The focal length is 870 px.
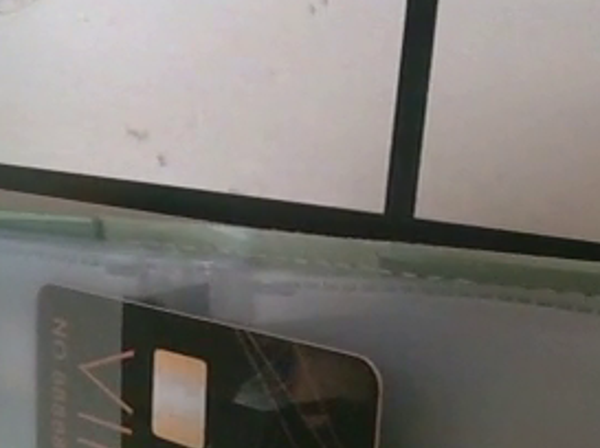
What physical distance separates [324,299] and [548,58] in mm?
36

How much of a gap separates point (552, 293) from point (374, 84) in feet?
0.107

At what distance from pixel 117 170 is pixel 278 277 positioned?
35 mm

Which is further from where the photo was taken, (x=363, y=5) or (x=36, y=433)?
(x=36, y=433)

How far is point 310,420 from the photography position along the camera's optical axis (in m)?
0.096

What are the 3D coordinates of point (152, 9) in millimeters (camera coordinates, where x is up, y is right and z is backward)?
(29, -20, -121)

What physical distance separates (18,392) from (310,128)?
0.058m

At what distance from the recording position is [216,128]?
11.5 centimetres

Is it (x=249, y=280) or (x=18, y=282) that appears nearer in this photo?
(x=249, y=280)

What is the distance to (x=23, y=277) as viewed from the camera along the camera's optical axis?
0.410 ft

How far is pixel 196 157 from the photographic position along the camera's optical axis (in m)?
0.117

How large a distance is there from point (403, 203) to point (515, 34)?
0.022m

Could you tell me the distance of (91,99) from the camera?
0.128m

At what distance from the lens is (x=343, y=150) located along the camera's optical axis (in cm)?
10.5

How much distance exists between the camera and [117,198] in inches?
4.92

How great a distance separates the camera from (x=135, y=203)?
123 millimetres

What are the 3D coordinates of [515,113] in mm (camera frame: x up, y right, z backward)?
(12, 23, -93)

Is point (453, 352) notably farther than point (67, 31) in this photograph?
No

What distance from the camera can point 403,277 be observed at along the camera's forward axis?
3.75 inches

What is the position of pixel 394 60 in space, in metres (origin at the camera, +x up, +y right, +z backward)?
(0.019, 0.011, -0.101)
